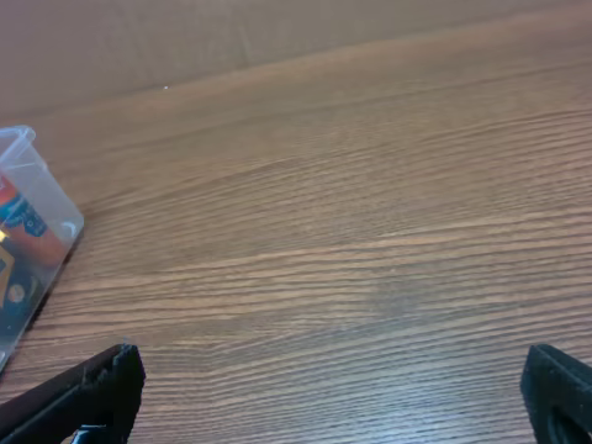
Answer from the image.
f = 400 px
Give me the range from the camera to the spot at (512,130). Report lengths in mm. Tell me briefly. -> Roughly 354mm.
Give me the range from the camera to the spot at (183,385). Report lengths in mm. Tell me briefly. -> Roughly 258mm.
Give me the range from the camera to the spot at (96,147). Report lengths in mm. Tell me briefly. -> Roughly 526mm.
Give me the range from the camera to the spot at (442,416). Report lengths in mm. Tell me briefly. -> Roughly 205mm.
